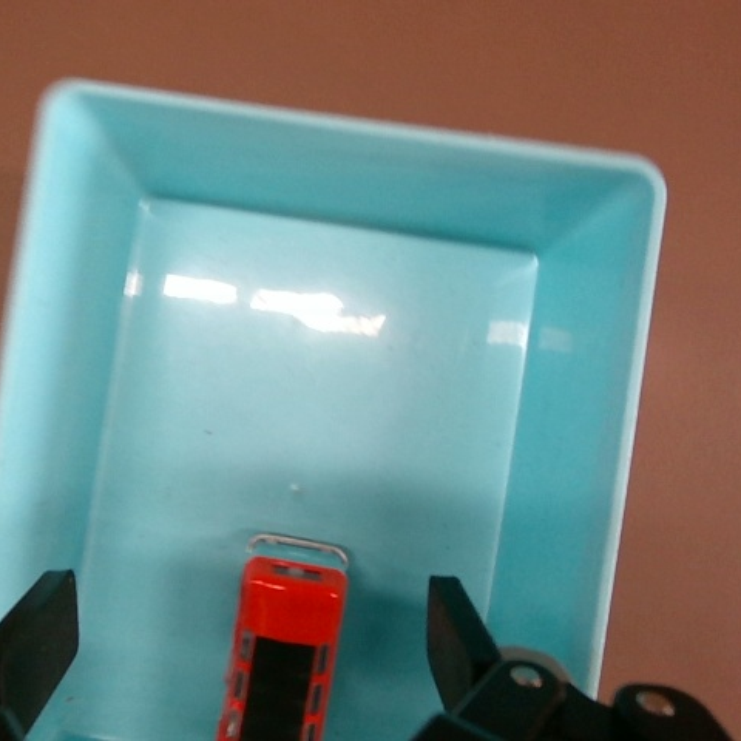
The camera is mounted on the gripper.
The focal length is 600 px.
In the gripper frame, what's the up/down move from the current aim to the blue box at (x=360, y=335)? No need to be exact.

61 millimeters up

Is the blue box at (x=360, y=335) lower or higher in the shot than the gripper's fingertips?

higher

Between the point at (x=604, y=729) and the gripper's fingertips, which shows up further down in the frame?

the point at (x=604, y=729)

